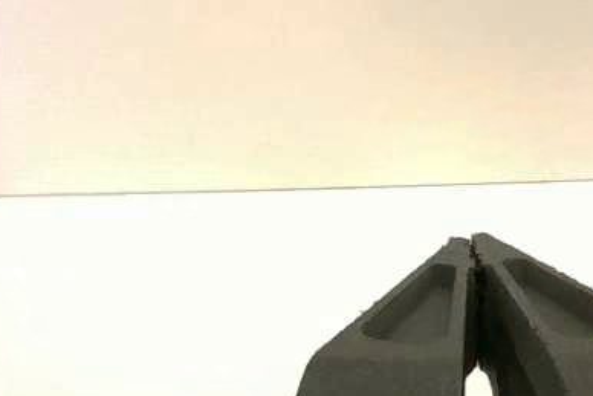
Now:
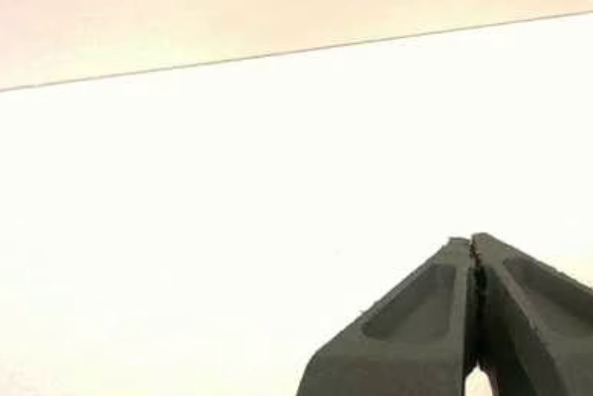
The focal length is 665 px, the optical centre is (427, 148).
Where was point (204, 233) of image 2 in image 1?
[214, 317]
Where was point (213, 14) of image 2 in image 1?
[250, 144]
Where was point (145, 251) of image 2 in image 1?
[158, 328]
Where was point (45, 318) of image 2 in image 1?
[53, 376]
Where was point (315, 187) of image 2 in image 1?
[320, 289]
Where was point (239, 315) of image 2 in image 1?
[237, 388]
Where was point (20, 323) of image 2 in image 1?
[28, 378]
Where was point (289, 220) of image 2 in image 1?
[294, 314]
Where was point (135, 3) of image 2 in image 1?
[189, 126]
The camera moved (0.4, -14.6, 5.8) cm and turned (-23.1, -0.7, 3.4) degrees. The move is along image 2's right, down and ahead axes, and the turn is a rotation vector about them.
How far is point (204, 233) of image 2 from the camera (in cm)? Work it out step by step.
Same point in image 1: (214, 317)
Lens distortion: small
Without the rotation = (214, 317) rotated by (23.1, 0.7, -3.4) degrees = (230, 56)
Disparity in y = 56 - 233 = -177 px
Pixels from centre = 56 - 148 = -92 px
Depth = (focal length · move down - pixels from centre · move ahead) / disparity = (665 · (-14.6) - (-92) · 5.8) / (-177) = (-9709 - (-533.6)) / (-177) = -9175.4 / (-177) = 51.8 cm
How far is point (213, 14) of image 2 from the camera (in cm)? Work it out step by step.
Same point in image 1: (250, 144)
Lens distortion: small
Without the rotation = (250, 144) rotated by (23.1, 0.7, -3.4) degrees = (236, -128)
Disparity in y = -128 - 14 = -142 px
Pixels from centre = -128 - 148 = -276 px
Depth = (focal length · move down - pixels from centre · move ahead) / disparity = (665 · (-14.6) - (-276) · 5.8) / (-142) = (-9709 - (-1600.8)) / (-142) = -8108.2 / (-142) = 57.1 cm
